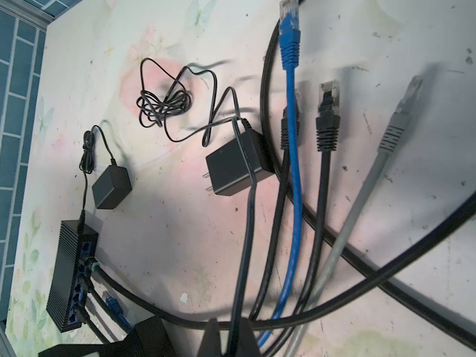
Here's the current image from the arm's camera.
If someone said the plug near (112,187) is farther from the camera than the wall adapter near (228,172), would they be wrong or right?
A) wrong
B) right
B)
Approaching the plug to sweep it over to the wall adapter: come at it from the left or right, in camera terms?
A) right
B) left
B)
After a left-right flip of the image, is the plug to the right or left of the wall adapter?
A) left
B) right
B)
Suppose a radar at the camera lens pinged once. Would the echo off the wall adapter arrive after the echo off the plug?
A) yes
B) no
B)
